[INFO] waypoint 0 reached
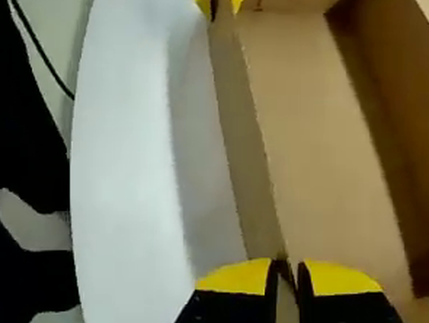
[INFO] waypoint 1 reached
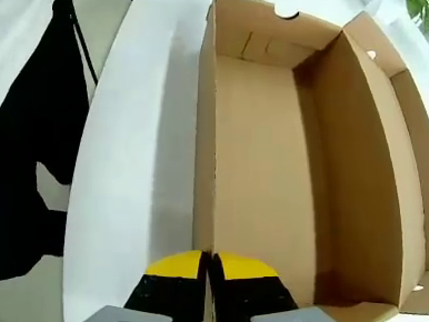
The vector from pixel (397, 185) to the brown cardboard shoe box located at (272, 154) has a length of 12.9 centimetres.
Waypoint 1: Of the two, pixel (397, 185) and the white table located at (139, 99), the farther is the white table located at (139, 99).
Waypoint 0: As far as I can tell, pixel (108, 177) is 20.3 centimetres from the camera.
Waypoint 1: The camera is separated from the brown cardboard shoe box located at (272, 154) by 23.7 centimetres.
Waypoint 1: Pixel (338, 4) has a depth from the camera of 43.7 centimetres.
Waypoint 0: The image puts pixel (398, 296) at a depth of 18.9 centimetres.
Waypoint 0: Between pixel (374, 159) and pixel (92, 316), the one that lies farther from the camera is pixel (374, 159).
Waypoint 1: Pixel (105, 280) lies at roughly 16.6 centimetres from the camera.
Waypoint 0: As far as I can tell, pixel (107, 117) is 21.6 centimetres from the camera.
